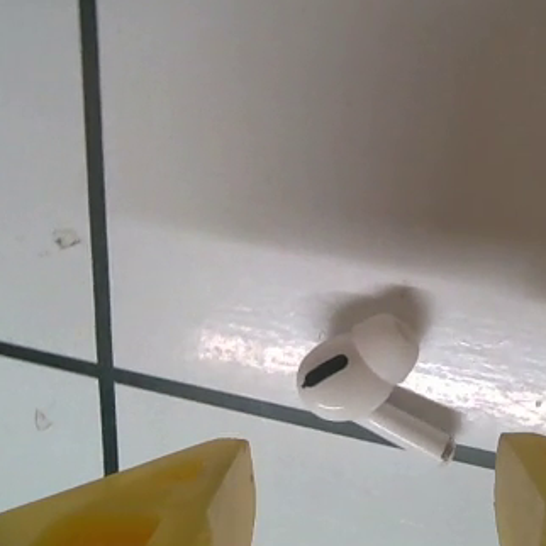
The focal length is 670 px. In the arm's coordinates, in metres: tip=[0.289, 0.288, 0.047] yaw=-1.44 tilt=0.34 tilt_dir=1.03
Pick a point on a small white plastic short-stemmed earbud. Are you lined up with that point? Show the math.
Small white plastic short-stemmed earbud: pixel (350, 377)
Where the gripper would land: (419, 367)
Gap right in the picture ≈ -0.011 m
Gap up in the picture ≈ 0.000 m
Picture right, in the arm's axes = (cos(yaw), sin(yaw)) = (cos(-1.44), sin(-1.44)) = (0.130, -0.991)
Picture up, in the arm's axes = (-sin(yaw), cos(yaw)) = (0.991, 0.130)
Move = gap right * picture right + gap up * picture up = -0.011 * (0.130, -0.991) + 0.000 * (0.991, 0.130) = (-0.001, 0.011) m
Target = tip + move = (0.289, 0.288) + (-0.001, 0.011) = (0.288, 0.299) m
Length of the move = sqrt((-0.001)^2 + 0.011^2) = 0.011 m
Lined up (within 0.02 m)? 0.011 < 0.02, so yes
